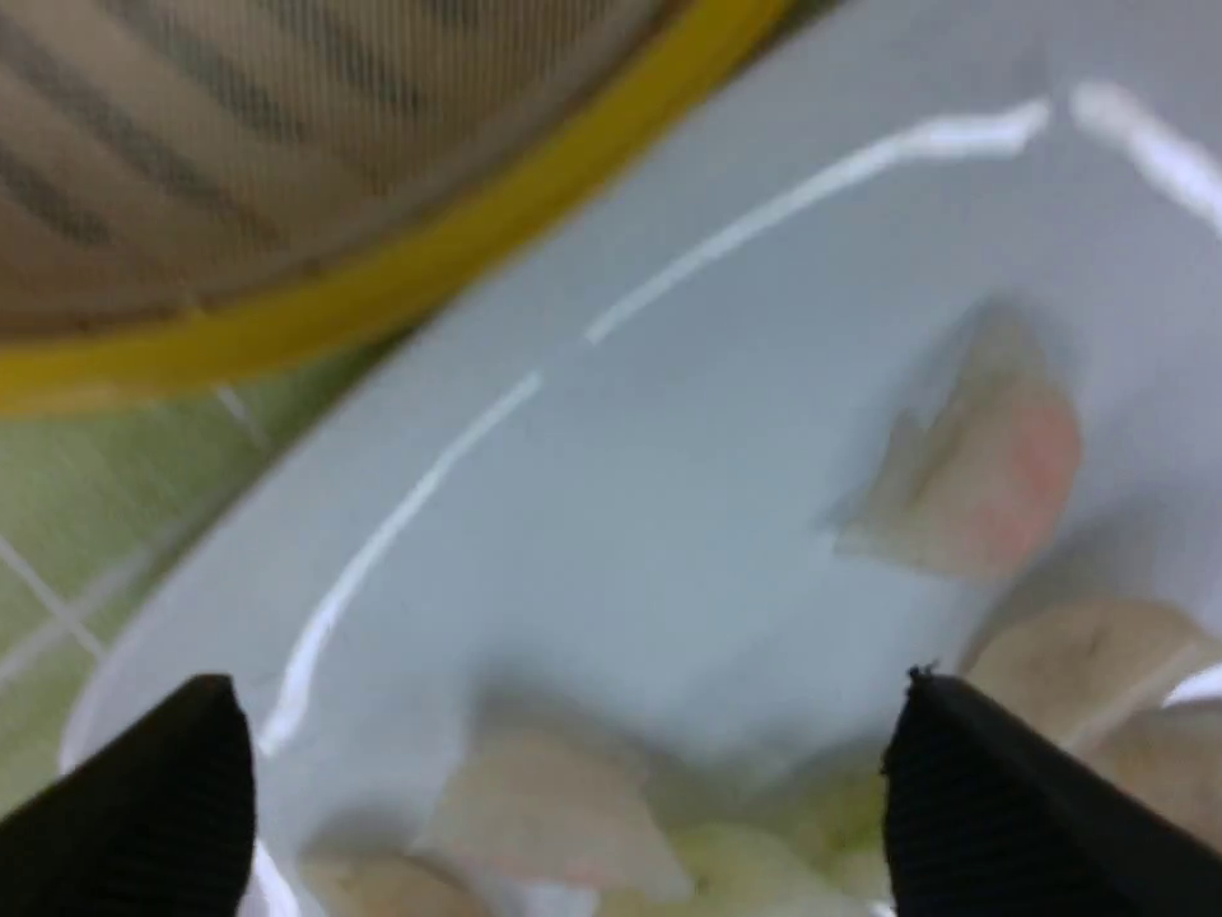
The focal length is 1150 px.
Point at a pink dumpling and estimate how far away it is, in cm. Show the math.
Location: (990, 479)
Opposite edges: (924, 571), (1044, 351)
Size in the image = sqrt((1044 - 924)^2 + (571 - 351)^2) = 251 px
Physical size ≈ 4.2 cm
Depth = focal length * physical size / size in the image = 1150 * 4.2 / 251 = 19.2 cm
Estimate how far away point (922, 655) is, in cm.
20.5
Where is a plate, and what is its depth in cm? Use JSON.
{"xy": [696, 511], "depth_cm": 19.4}
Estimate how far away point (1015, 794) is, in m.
0.09
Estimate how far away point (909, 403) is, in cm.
19.5
